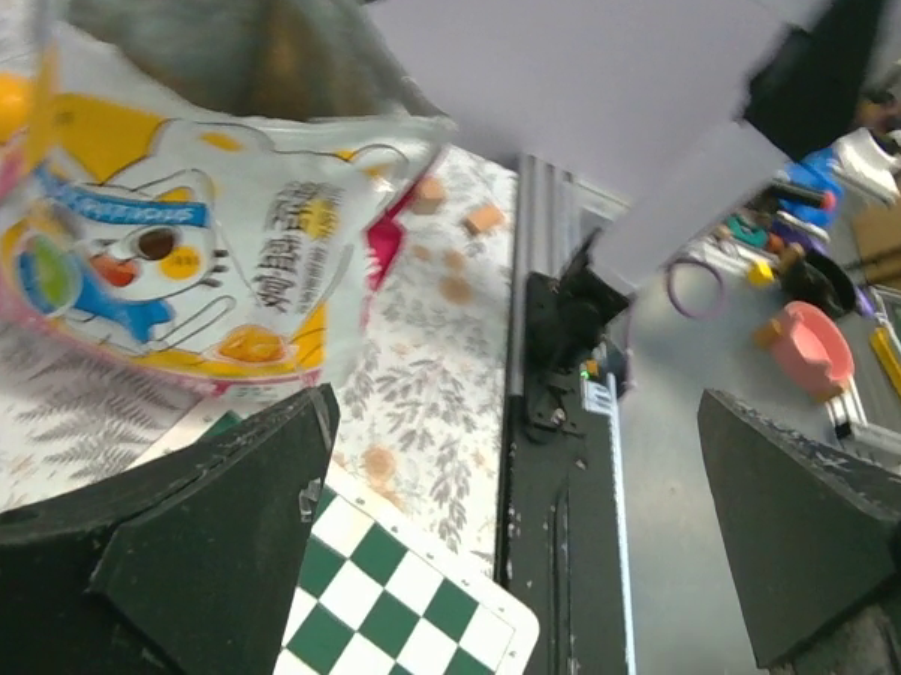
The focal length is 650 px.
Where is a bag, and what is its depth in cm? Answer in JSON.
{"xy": [187, 241], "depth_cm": 36.9}
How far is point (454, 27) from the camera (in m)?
0.753
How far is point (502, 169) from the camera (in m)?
0.860
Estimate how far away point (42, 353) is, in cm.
47.6
